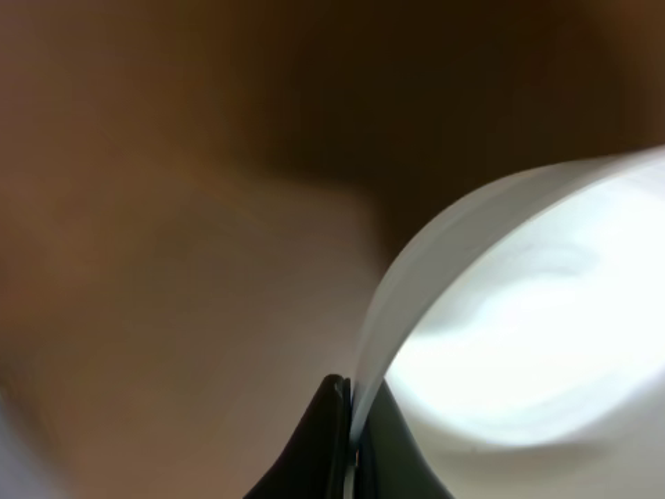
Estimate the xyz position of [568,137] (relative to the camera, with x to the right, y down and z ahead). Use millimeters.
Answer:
(85, -40, 157)

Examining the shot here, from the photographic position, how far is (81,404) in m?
0.213

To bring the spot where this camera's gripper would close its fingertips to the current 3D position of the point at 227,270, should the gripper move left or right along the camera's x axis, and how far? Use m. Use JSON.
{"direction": "left", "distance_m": 0.047}

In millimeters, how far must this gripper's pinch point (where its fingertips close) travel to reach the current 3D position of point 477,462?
65

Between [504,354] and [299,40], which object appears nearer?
[504,354]

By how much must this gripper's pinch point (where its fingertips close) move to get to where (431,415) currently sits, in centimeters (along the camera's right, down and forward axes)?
(2.7, 1.6, 4.1)

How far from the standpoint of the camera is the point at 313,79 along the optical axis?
0.169 m

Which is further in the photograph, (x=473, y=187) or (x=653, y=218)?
(x=473, y=187)

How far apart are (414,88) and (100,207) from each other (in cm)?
13.9

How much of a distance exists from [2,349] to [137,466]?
8.4 cm

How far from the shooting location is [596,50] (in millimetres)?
151

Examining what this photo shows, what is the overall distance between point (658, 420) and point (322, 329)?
0.387 ft

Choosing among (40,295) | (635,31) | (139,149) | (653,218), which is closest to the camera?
(653,218)

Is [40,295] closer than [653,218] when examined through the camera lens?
No

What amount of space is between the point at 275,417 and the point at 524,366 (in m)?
0.109

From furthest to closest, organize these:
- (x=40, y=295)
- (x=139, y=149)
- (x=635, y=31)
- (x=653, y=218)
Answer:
1. (x=40, y=295)
2. (x=139, y=149)
3. (x=635, y=31)
4. (x=653, y=218)

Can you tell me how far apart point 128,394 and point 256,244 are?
9.5 cm

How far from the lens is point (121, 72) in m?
0.183

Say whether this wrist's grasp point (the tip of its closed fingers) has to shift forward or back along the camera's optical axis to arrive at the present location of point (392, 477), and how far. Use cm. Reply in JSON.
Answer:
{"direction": "back", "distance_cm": 3.4}

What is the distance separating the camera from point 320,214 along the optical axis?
0.178 metres

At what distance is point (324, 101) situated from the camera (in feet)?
0.558

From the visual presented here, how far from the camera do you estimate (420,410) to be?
0.136 meters

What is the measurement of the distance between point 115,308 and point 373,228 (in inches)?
4.69

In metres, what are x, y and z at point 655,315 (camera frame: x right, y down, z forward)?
(0.097, 0.020, 0.130)

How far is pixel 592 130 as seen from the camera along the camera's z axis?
0.509 ft

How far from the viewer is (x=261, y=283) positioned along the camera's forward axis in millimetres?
187

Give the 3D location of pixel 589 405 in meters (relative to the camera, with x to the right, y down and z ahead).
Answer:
(0.081, 0.049, 0.137)
